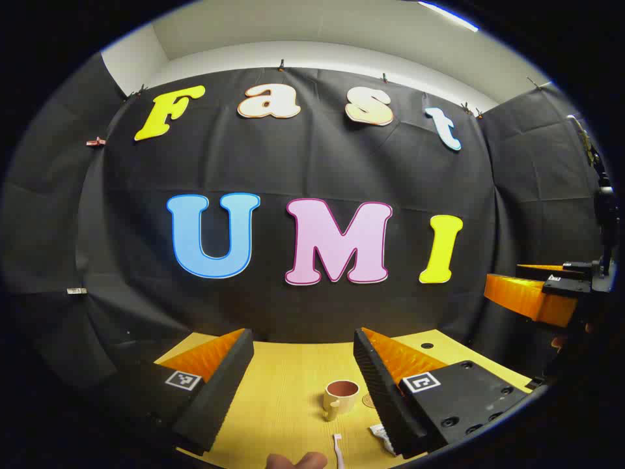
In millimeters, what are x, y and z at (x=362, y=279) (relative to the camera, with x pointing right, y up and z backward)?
(175, -176, -697)

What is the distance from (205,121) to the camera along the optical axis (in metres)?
0.611

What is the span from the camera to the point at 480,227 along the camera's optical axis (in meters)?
0.724

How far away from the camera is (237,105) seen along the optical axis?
2.063ft

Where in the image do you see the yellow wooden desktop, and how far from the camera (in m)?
[281,391], 0.409 m

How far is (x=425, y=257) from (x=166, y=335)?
1.100 metres

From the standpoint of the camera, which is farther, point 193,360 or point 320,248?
point 320,248

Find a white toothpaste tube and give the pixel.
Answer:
(382, 434)

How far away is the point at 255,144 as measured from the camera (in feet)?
2.132

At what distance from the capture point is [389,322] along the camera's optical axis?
2.336 feet

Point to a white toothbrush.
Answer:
[338,451]

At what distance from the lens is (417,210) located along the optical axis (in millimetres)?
706

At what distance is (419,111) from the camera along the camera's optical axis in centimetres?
71.7

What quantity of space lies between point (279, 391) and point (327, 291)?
1.348ft

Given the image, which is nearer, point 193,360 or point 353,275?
point 193,360

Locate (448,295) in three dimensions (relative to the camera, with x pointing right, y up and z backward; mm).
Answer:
(596, -293, -730)

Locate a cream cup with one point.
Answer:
(340,397)

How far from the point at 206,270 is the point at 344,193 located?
1.818 feet

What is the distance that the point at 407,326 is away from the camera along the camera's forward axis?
0.719m

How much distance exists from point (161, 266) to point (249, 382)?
54.4cm

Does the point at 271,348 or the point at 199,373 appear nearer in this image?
the point at 199,373
